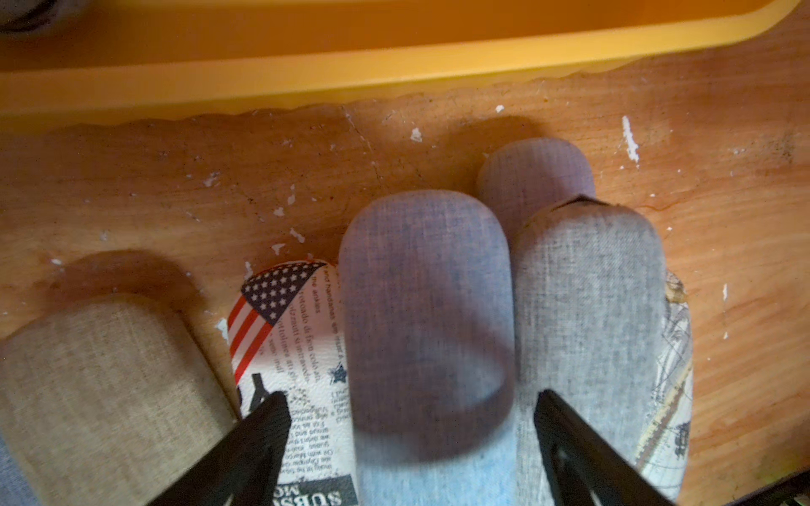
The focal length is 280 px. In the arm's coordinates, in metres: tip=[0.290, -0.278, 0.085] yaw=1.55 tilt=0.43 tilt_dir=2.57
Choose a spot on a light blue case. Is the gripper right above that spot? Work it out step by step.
Light blue case: at (428, 327)
Spot straight below the gripper: (408, 406)
Offset right in the picture ≈ 0.006 m
Offset up in the picture ≈ 0.026 m
Picture right, in the arm's axes = (cos(yaw), sin(yaw)) = (cos(1.55), sin(1.55)) = (0.021, 1.000)
Picture up, in the arm's axes = (-sin(yaw), cos(yaw)) = (-1.000, 0.021)
Move = offset right · picture right + offset up · picture up = 0.006 · (0.021, 1.000) + 0.026 · (-1.000, 0.021) = (-0.026, 0.007) m
New position = tip + move = (0.290, -0.278) + (-0.026, 0.007) = (0.264, -0.271) m
Length of the move = √((-0.026)² + 0.007²) = 0.027 m
Lined up (within 0.02 m)? 0.027 ≥ 0.02, so no
